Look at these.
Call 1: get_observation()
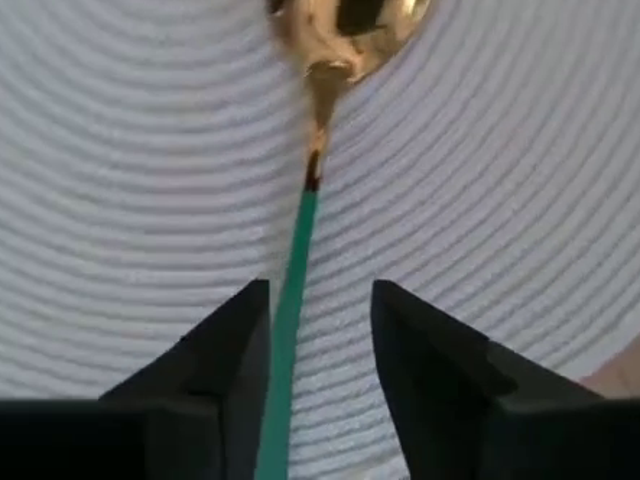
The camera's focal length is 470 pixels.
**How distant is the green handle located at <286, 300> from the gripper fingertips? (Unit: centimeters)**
2.8

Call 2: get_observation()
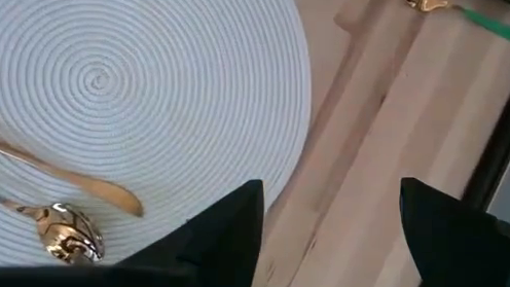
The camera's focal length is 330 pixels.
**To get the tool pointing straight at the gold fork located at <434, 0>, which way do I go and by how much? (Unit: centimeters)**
right 13.4, up 7.3

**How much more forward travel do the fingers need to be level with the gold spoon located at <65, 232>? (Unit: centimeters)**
12.2

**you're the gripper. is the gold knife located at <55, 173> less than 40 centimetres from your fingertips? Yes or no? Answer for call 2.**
Yes

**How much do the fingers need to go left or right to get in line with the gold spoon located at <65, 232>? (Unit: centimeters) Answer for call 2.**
left 19.4

